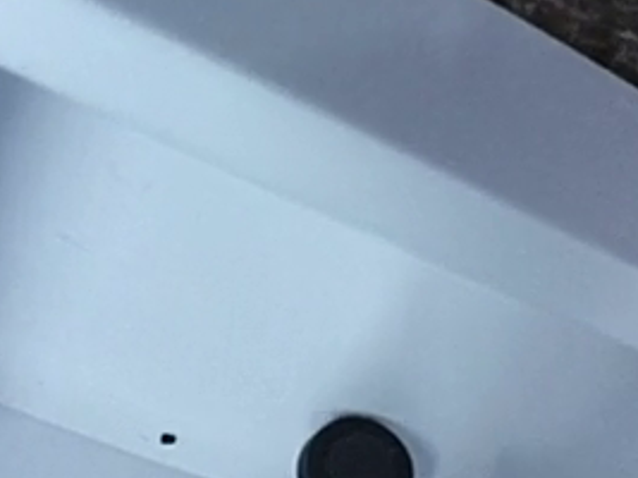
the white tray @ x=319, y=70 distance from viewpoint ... 4.4 centimetres
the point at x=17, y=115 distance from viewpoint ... 8.5 centimetres
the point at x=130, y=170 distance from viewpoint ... 8.9 centimetres
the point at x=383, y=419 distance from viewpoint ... 11.3 centimetres
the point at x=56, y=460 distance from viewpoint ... 11.1 centimetres
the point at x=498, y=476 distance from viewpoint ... 12.3 centimetres
